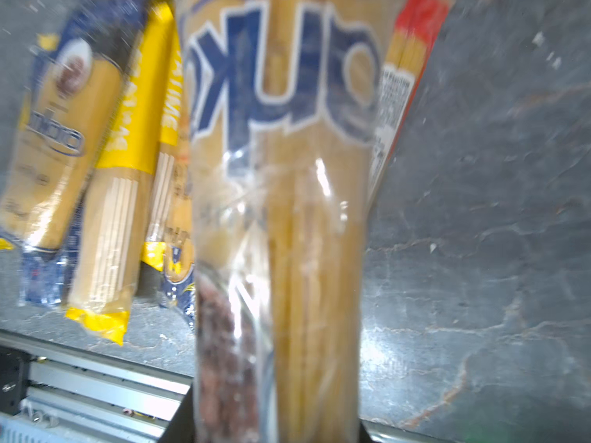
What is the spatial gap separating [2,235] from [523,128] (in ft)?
1.579

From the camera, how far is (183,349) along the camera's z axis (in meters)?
0.278

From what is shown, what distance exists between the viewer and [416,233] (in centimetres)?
25.2

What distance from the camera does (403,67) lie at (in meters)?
0.229

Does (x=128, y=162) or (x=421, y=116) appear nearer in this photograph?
(x=128, y=162)

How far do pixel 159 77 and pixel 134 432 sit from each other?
364mm

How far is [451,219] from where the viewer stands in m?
0.249

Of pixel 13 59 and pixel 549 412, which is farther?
pixel 13 59

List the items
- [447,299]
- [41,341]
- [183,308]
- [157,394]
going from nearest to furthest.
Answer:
[183,308]
[447,299]
[157,394]
[41,341]

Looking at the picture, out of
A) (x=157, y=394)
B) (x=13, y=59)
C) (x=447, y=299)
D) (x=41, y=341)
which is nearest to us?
(x=447, y=299)

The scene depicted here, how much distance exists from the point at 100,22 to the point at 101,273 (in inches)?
8.67

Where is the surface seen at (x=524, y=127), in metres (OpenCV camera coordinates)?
(0.191, -0.075, 0.245)

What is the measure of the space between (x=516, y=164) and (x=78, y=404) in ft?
1.699

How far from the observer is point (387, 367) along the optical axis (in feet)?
0.821

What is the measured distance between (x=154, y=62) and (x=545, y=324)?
40.7cm

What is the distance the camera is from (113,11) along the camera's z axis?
22.3cm

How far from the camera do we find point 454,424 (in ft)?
0.792

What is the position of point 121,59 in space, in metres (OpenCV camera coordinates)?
(-0.166, -0.145, 0.229)

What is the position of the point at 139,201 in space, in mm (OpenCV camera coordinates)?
(-152, -18, 238)

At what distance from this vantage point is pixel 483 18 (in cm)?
25.3

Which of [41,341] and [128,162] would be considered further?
[41,341]

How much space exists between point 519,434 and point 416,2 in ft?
1.112

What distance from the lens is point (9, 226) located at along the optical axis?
0.219m
